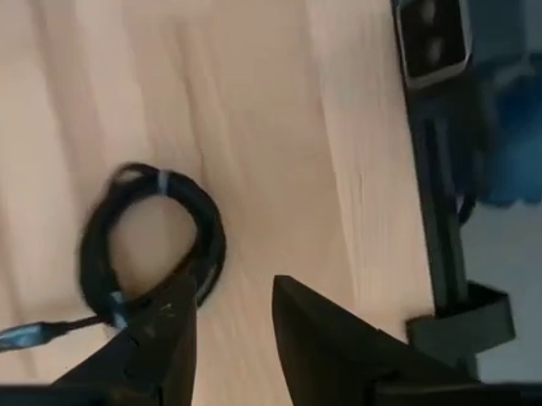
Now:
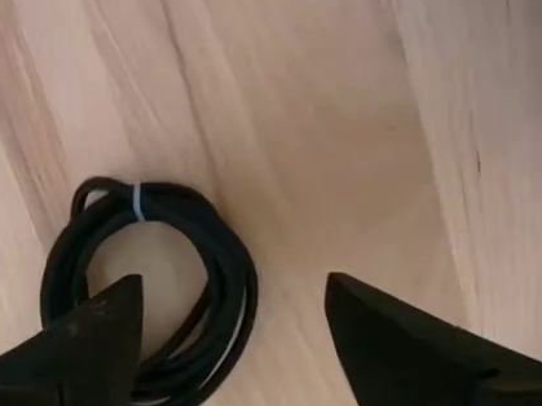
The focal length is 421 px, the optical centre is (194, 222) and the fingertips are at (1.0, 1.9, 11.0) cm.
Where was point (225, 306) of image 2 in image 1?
[205, 262]
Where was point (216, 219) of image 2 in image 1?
[207, 199]
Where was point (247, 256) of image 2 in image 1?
[221, 226]
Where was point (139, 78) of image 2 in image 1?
[160, 97]
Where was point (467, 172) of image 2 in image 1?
[354, 182]
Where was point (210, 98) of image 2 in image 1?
[204, 116]
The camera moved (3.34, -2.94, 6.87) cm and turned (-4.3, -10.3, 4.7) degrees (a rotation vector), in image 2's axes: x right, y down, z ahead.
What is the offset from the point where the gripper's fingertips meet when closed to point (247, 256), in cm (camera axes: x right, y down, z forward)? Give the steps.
In image 1: (221, 226)
Lens distortion: small
Without the rotation = (221, 226) rotated by (4.3, 10.3, -4.7) degrees = (298, 189)
Disparity in y = 189 - 256 = -67 px
Pixels from centre = 189 - 222 = -33 px
Depth = (focal length · move down - pixels from centre · move ahead) / disparity = (421 · (-2.94) - (-33) · 6.87) / (-67) = (-1237.74 - (-226.71)) / (-67) = -1011.03 / (-67) = 15.1 cm
Right of the camera = (x - centre x) · depth / focal length = (247 - 194) · 15.1 / 421 = 1.9 cm
Down from the camera = (y - centre y) · depth / focal length = (256 - 222) · 15.1 / 421 = 1.2 cm
From the fingertips = (right, down, depth) - fingertips = (1.9, 1.2, 15.1) - (1.0, 1.9, 11.0) = (0.9, -0.7, 4.1) cm
Would the fingertips close on that exact spot? no
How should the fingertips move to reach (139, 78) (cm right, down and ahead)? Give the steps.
In image 1: (160, 97)
Lens distortion: small
Without the rotation = (160, 97) rotated by (4.3, 10.3, -4.7) degrees = (224, 62)
Disparity in x = 224 - 139 = 85 px
Pixels from centre = 224 - 194 = 30 px
Depth = (focal length · move right - pixels from centre · move ahead) / disparity = (421 · 3.34 - 30 · 6.87) / 85 = (1406.14 - 206.1) / 85 = 1200.04 / 85 = 14.1 cm
Right of the camera = (x - centre x) · depth / focal length = (139 - 194) · 14.1 / 421 = -1.8 cm
Down from the camera = (y - centre y) · depth / focal length = (78 - 222) · 14.1 / 421 = -4.8 cm
From the fingertips = (right, down, depth) - fingertips = (-1.8, -4.8, 14.1) - (1.0, 1.9, 11.0) = (-2.8, -6.7, 3.1) cm
Would the fingertips close on that exact spot? no
